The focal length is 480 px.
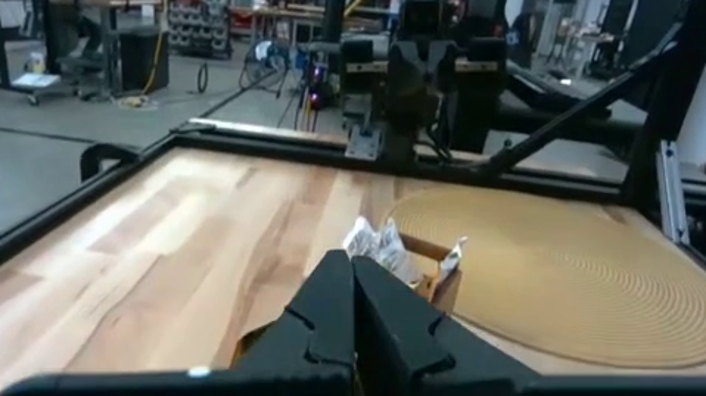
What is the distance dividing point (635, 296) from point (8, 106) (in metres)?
3.180

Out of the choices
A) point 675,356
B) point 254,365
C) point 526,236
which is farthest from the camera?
point 526,236

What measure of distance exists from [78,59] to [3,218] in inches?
77.32

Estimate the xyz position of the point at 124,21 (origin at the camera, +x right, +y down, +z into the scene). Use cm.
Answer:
(-178.7, -138.3, 355.4)

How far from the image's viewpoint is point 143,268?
395 mm

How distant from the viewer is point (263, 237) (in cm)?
45.6

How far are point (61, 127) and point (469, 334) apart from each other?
2.895 m

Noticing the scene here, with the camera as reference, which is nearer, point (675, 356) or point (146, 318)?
point (146, 318)

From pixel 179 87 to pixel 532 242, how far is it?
306.2cm

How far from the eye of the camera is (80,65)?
325.4 centimetres

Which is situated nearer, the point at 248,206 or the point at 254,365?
the point at 254,365

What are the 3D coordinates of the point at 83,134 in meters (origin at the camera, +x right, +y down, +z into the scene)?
(-1.432, -0.336, 2.405)

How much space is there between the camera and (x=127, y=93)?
9.848 ft

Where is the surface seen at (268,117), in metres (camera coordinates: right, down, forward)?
(-0.503, -0.480, 2.793)

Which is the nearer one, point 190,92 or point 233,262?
point 233,262

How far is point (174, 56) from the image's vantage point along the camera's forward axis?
3.820 metres

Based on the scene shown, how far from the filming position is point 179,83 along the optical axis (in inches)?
127.90

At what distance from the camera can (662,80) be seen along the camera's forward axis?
2.260ft

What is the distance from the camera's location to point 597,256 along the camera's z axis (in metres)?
0.542

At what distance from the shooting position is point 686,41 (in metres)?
0.661

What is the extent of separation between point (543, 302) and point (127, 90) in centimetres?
338.1

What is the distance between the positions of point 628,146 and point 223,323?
68.5 centimetres

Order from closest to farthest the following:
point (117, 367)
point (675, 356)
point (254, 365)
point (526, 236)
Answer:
point (254, 365), point (117, 367), point (675, 356), point (526, 236)
